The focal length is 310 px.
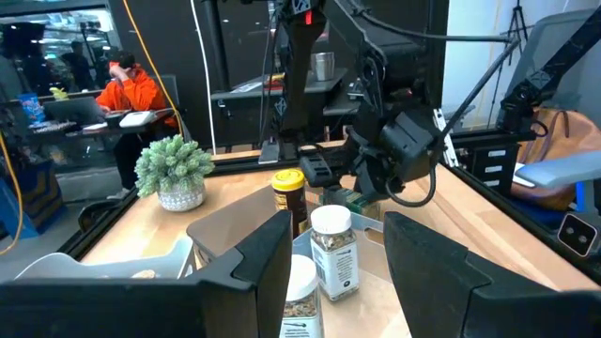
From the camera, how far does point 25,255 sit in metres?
1.988

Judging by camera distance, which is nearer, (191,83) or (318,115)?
(318,115)

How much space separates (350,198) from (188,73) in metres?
2.880

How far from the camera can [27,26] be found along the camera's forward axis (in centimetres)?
285.0

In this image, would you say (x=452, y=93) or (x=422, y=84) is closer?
(x=422, y=84)

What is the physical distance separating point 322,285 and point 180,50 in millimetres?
3005

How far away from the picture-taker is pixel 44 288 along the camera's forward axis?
36mm

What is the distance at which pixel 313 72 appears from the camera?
118.9 cm

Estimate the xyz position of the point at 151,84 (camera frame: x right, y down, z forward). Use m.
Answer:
(-1.170, -0.678, 2.330)

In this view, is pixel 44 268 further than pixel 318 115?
No

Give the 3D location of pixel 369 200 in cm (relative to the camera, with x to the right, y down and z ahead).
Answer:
(9.4, 4.0, 43.3)

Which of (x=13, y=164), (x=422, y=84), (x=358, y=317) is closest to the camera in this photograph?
(x=358, y=317)

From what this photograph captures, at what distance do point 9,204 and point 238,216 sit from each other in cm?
257.7

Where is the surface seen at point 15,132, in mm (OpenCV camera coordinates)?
(-1775, -241, 1858)

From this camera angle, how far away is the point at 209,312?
0.040 metres

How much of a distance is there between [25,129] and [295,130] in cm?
214.5

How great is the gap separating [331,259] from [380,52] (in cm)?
23.8

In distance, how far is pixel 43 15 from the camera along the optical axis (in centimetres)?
283.3

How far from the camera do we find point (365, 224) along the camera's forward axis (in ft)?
1.261

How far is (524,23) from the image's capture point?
2844 mm

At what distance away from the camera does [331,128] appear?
1077mm

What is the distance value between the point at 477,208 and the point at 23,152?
9.329 ft

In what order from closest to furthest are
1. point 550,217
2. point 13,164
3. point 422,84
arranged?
1. point 422,84
2. point 550,217
3. point 13,164
